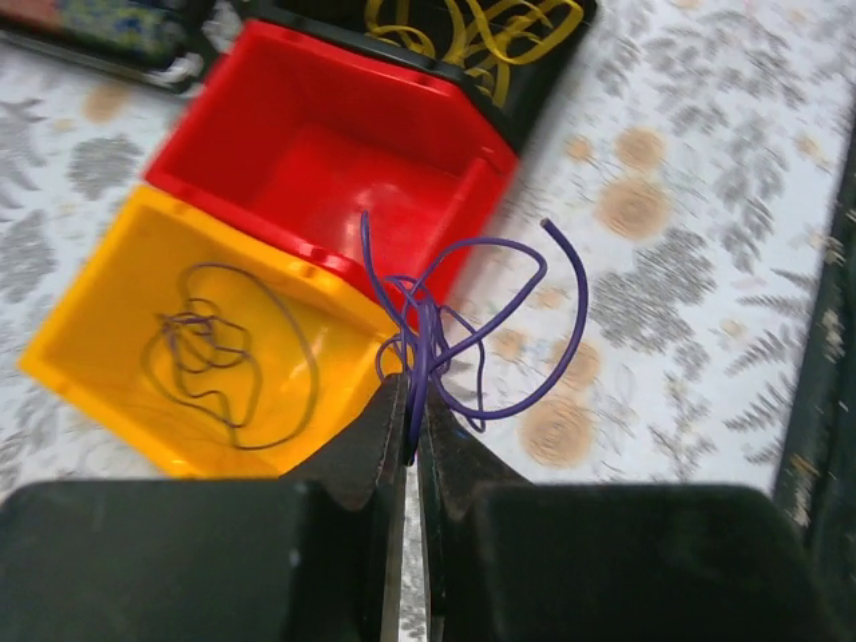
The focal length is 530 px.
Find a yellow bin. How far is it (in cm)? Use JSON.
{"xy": [102, 351], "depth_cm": 30.2}
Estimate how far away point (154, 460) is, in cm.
24.7
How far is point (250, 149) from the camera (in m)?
0.345
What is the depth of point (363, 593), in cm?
5.4
